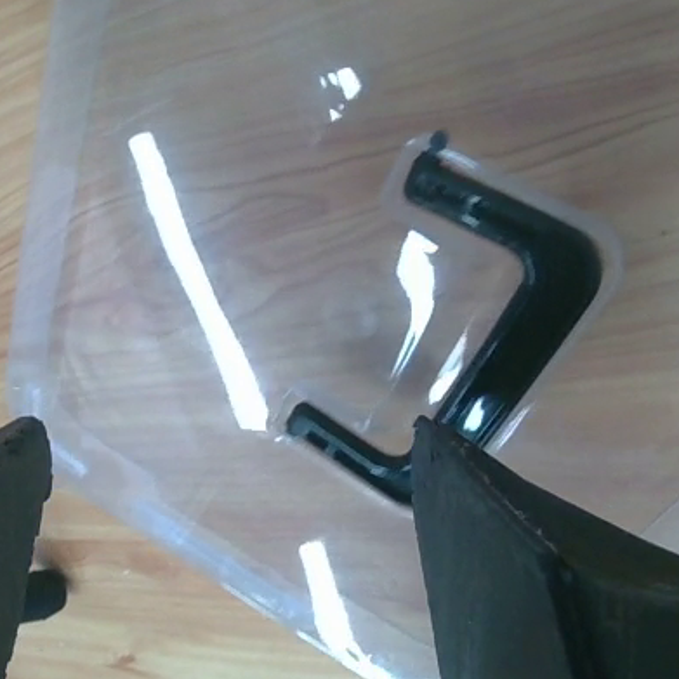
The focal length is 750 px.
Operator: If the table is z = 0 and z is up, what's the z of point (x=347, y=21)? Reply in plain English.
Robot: Point (x=347, y=21) is 0.0 inches above the table.
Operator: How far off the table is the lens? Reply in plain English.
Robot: The camera is 6.1 inches above the table.
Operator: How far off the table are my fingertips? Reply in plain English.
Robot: The tool tip's height over the table is 2.1 inches.
